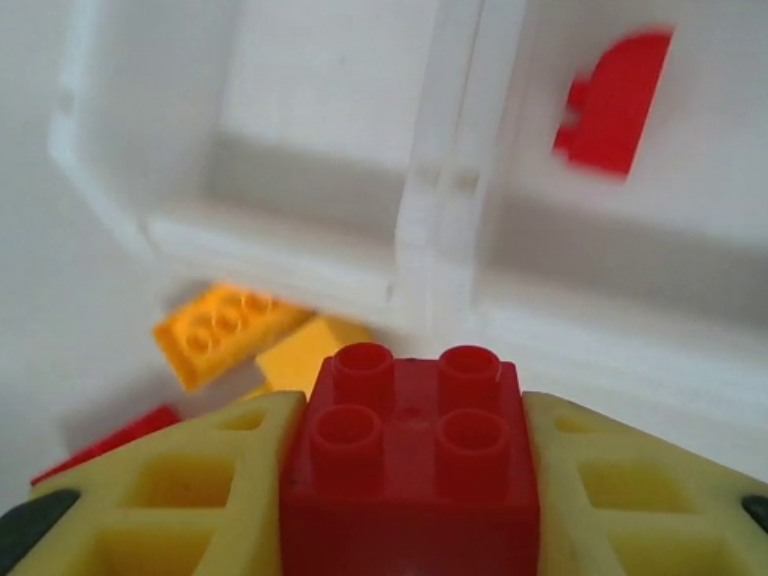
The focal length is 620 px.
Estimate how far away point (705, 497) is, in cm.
6.1
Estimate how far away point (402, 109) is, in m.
0.241
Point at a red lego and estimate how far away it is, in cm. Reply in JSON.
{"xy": [409, 483], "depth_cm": 6.8}
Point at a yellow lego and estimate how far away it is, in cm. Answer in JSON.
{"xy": [231, 322], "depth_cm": 25.0}
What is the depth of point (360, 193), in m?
0.244
